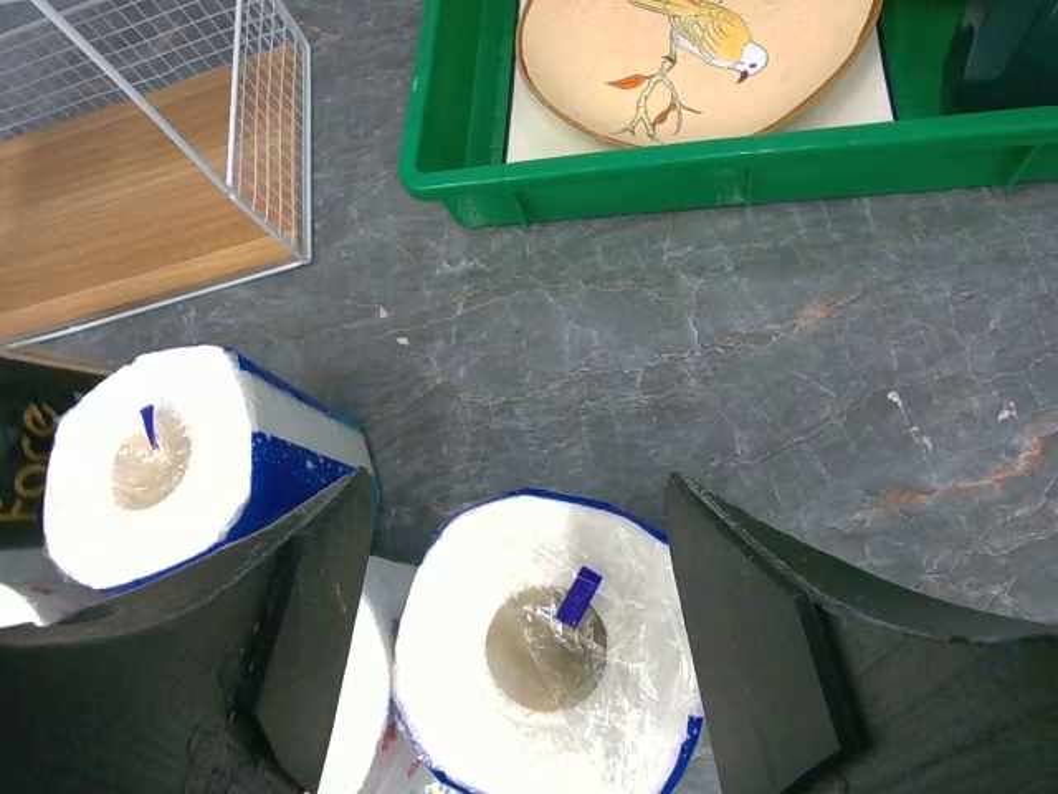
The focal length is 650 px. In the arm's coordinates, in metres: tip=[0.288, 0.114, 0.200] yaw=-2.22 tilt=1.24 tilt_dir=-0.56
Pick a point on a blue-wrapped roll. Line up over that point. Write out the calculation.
Blue-wrapped roll: at (546, 636)
Where the gripper would land: (576, 536)
Gap right in the image ~ -0.011 m
Gap up in the image ~ -0.031 m
Image right, in the arm's axes = (cos(yaw), sin(yaw)) = (cos(-2.22), sin(-2.22)) = (-0.605, -0.797)
Image up, in the arm's axes = (-sin(yaw), cos(yaw)) = (0.797, -0.605)
Move = gap right * image right + gap up * image up = -0.011 * (-0.605, -0.797) + (-0.031) * (0.797, -0.605) = (-0.018, 0.028) m
New position = tip + move = (0.288, 0.114) + (-0.018, 0.028) = (0.270, 0.142) m
Length of the move = sqrt((-0.018)**2 + 0.028**2) = 0.033 m
Already lined up (within 0.02 m)? 0.033 >= 0.02, so no
